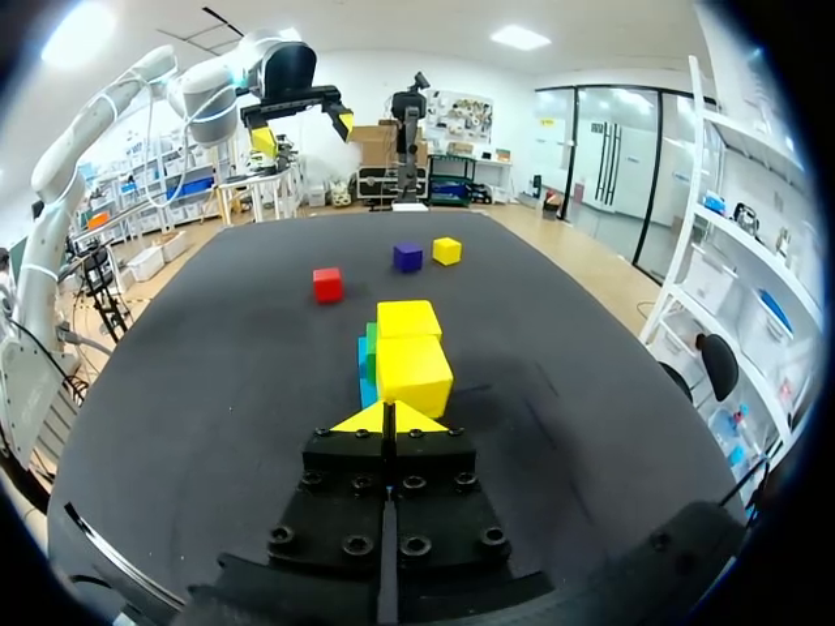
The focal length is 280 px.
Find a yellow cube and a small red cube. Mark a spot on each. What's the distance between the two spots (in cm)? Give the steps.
Yellow cube: pixel (412, 368), depth ≈ 11.4 cm
Small red cube: pixel (326, 279), depth ≈ 30.4 cm
Offset in the image plane ≈ 10.4 cm
Depth offset = 30.4 − 11.4 = 19.0 cm
Straight-line distance = √(offset in the image plane² + depth offset²) = √(10.4² + 19.0²) = 21.7 cm
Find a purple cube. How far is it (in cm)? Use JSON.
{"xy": [407, 253], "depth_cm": 36.6}
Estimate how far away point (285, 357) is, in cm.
23.6
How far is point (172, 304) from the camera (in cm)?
29.8
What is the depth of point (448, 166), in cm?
382.4
